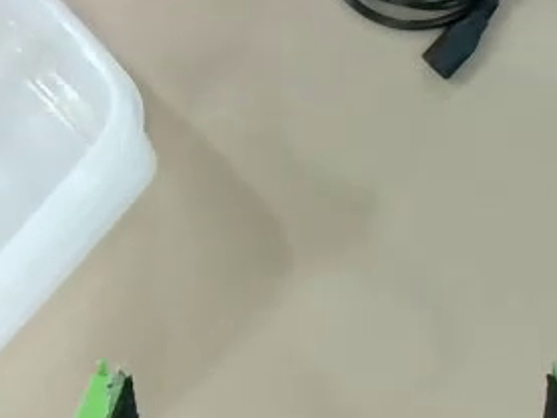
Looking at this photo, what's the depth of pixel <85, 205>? 0.389 metres
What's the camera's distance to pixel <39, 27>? 0.447 metres
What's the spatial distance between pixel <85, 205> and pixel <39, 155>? 0.119 metres
